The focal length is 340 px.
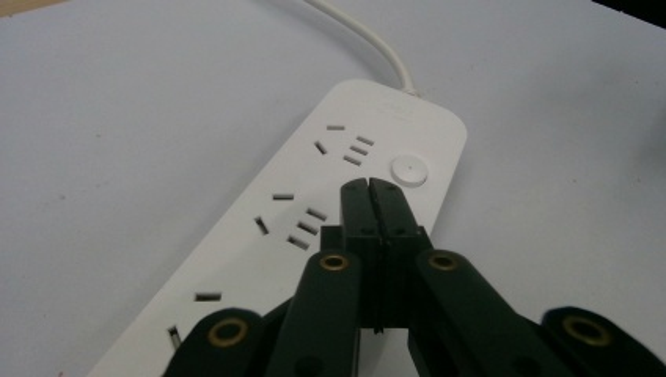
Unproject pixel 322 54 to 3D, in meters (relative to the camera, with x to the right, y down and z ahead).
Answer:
(-0.007, -0.091, 0.229)

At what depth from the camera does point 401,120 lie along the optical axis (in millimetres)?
151

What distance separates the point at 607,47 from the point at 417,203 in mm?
248

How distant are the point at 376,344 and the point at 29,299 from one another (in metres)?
0.129

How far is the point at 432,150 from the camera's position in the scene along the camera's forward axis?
0.142 metres

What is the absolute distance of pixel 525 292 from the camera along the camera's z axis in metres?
0.140

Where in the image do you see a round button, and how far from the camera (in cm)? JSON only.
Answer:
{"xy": [409, 170], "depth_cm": 13.3}

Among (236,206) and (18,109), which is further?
(18,109)

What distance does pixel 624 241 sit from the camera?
0.158m

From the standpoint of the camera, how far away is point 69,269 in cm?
13.4

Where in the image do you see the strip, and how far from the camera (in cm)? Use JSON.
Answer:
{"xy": [314, 204], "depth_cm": 12.2}

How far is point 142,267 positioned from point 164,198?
0.033 m

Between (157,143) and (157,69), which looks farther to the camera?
(157,69)

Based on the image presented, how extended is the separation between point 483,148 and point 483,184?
0.085ft

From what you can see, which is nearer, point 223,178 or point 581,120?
point 223,178

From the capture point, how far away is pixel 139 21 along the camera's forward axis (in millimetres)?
239

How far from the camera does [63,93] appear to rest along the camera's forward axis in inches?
7.56

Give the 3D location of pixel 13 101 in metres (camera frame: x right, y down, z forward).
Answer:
(-0.175, -0.048, 0.186)

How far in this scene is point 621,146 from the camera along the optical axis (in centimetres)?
19.5
